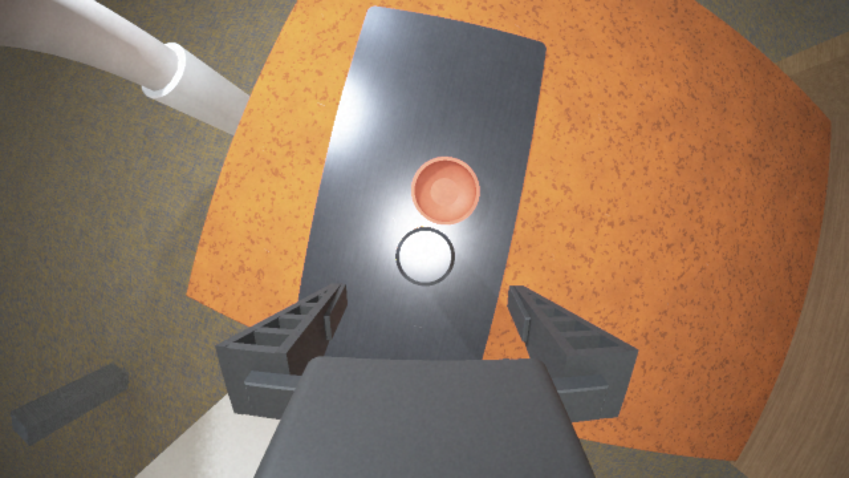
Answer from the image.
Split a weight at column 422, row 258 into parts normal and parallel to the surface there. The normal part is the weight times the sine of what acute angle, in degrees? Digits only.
90
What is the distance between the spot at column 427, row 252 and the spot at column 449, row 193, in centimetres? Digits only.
14.8
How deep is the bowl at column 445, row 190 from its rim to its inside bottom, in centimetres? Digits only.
1.8
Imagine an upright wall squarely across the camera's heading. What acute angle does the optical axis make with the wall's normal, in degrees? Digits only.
88
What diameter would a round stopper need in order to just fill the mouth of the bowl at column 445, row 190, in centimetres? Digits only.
7.3
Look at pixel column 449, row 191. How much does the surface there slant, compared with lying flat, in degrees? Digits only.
0
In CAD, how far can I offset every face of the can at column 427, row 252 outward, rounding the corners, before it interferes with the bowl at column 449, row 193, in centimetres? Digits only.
0.5
